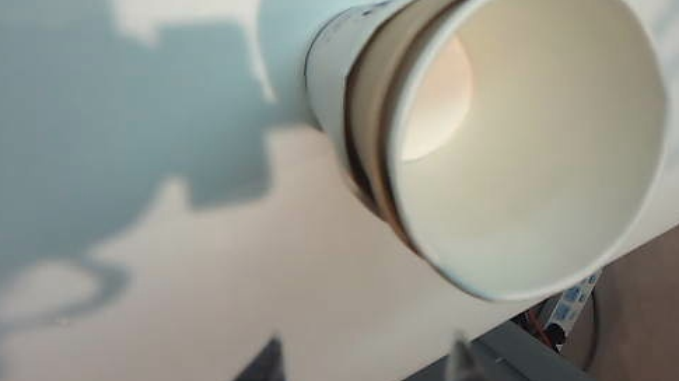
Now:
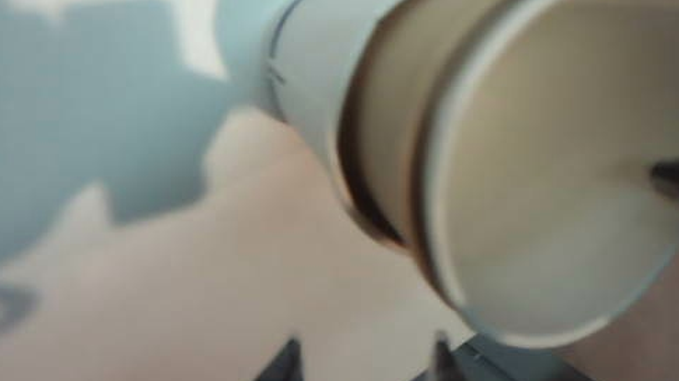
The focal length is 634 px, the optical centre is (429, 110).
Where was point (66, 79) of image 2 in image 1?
[157, 87]
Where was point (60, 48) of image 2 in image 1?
[154, 62]
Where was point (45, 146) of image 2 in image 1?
[139, 142]
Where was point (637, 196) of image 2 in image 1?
moved
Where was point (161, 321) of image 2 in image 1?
[228, 298]
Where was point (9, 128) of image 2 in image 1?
[112, 126]
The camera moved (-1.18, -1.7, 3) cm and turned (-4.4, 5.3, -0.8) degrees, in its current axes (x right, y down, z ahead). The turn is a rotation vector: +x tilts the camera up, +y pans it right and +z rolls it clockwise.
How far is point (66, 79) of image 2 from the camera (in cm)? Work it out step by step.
Match in image 1: (157, 87)
Lens distortion: small
With the camera's turn undone = (157, 87) rotated by (4.4, -5.3, 0.8) degrees = (83, 31)
Shift in y = 31 - 79 = -48 px
Pixels from centre = 31 - 110 = -79 px
Depth = (focal length × move down - pixels from centre × move ahead) / shift = (634 × (-1.7) - (-79) × 3) / (-48) = (-1077.8 - (-237)) / (-48) = -840.8 / (-48) = 17.5 cm
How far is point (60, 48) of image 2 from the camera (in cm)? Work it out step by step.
Match in image 1: (154, 62)
Lens distortion: small
With the camera's turn undone = (154, 62) rotated by (4.4, -5.3, 0.8) degrees = (79, 5)
Shift in y = 5 - 48 = -43 px
Pixels from centre = 5 - 110 = -105 px
Depth = (focal length × move down - pixels from centre × move ahead) / shift = (634 × (-1.7) - (-105) × 3) / (-43) = (-1077.8 - (-315)) / (-43) = -762.8 / (-43) = 17.7 cm
